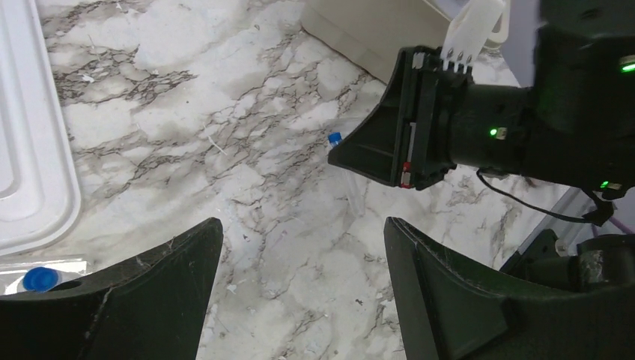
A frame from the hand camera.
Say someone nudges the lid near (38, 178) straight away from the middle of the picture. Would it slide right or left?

left

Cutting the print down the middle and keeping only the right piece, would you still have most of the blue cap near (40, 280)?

no

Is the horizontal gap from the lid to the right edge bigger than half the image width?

yes

